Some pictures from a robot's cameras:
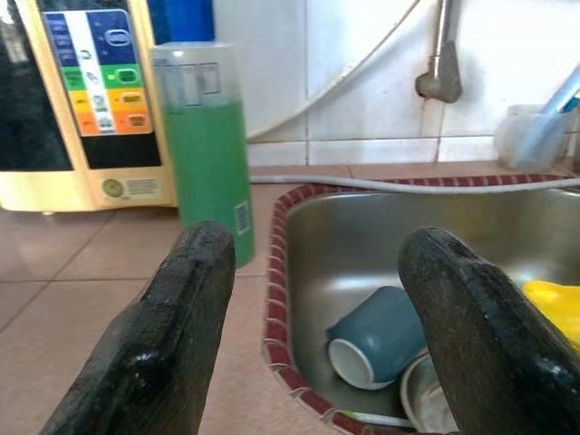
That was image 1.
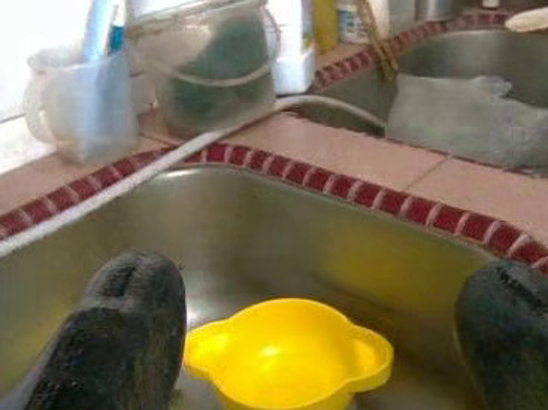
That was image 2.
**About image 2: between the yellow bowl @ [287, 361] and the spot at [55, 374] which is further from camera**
The yellow bowl @ [287, 361].

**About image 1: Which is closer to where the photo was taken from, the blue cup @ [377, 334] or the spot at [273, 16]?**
It looks like the blue cup @ [377, 334] is nearer.

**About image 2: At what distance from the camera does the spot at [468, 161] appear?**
Its depth is about 419 mm.

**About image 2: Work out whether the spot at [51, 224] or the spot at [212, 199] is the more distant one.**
It would be the spot at [212, 199].

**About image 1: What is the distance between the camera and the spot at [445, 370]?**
About 81 mm.

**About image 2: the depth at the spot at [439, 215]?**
About 365 mm from the camera.

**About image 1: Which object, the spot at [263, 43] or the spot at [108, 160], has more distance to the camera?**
I'd go with the spot at [263, 43].

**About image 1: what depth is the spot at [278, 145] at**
The camera is 506 mm from the spot at [278, 145].

